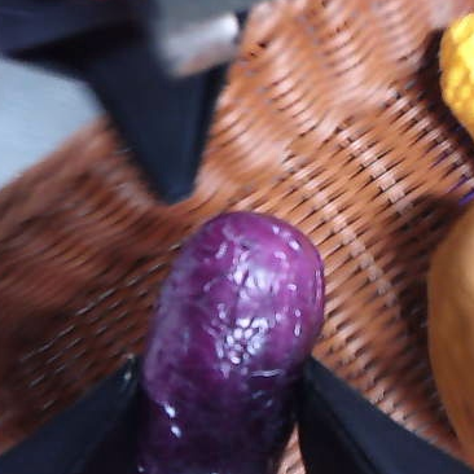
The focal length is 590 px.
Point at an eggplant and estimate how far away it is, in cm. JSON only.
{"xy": [237, 323], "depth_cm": 9.7}
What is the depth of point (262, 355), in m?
0.098
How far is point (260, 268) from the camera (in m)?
0.099
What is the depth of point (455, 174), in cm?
21.1
